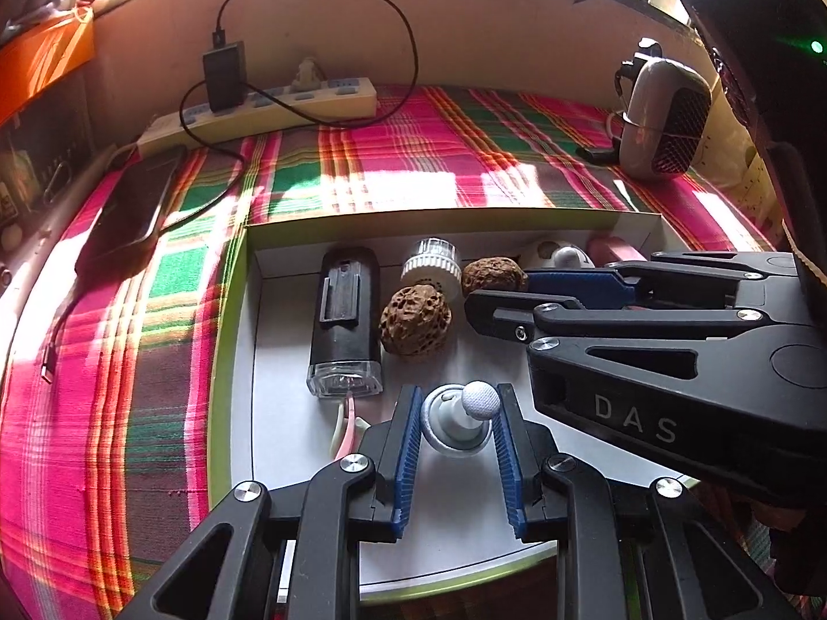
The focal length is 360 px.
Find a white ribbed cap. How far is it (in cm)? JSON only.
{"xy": [430, 262], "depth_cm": 14.8}
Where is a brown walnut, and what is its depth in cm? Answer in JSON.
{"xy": [493, 276], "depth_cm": 15.1}
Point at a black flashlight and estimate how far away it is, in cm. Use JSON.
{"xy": [344, 317], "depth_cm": 12.9}
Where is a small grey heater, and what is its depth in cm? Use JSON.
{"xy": [663, 121], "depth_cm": 25.3}
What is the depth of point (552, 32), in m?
0.380
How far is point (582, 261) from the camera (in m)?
0.173
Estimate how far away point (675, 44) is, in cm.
41.0
